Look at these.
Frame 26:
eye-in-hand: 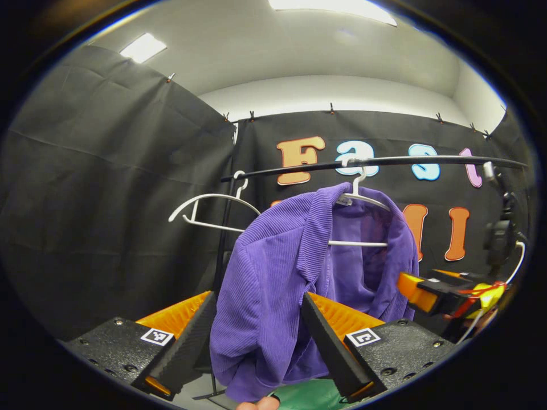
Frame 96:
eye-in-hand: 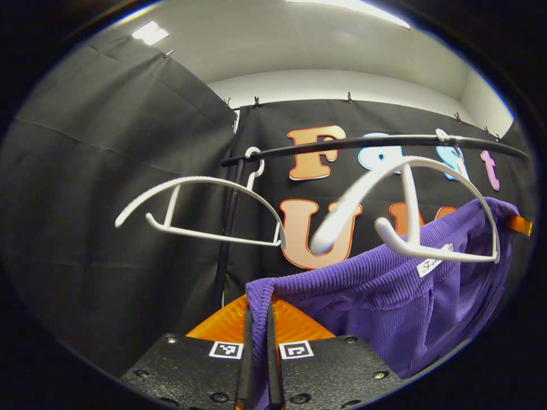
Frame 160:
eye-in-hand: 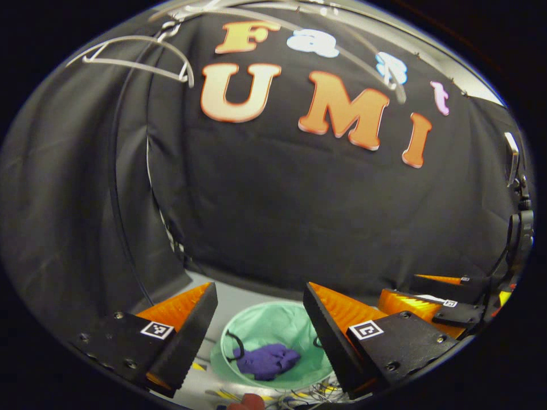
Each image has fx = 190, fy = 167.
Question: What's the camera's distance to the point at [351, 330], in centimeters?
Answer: about 6.2 cm

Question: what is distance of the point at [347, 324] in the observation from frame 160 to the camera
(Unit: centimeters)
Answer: about 7.5 cm

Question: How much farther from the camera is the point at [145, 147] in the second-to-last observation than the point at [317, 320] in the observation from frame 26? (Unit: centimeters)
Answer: 38.6 cm

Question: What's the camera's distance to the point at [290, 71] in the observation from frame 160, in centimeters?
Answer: about 41.5 cm

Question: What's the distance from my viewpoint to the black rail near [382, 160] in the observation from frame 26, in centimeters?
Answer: about 30.7 cm

